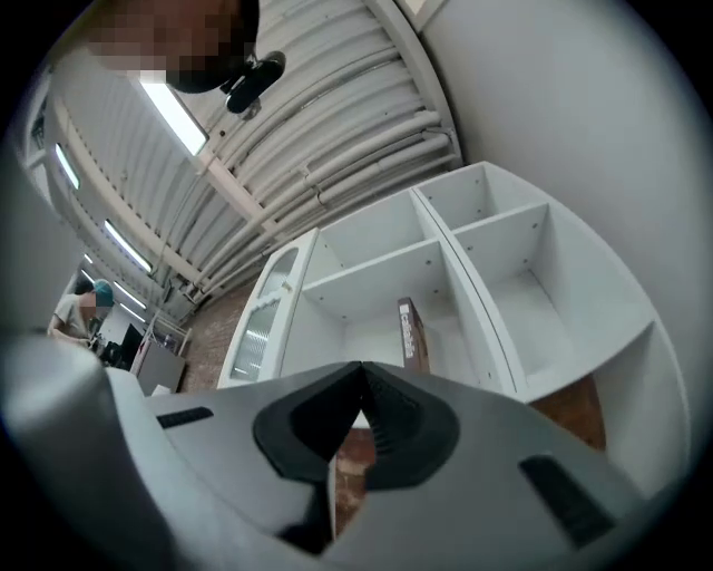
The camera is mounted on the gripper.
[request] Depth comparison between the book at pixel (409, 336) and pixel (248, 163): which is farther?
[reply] pixel (248, 163)
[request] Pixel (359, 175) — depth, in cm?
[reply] 98.9
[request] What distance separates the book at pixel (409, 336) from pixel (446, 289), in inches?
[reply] 7.9
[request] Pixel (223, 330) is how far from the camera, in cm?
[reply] 133.4
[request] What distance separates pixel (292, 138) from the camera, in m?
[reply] 1.059
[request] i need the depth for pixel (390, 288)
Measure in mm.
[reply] 442
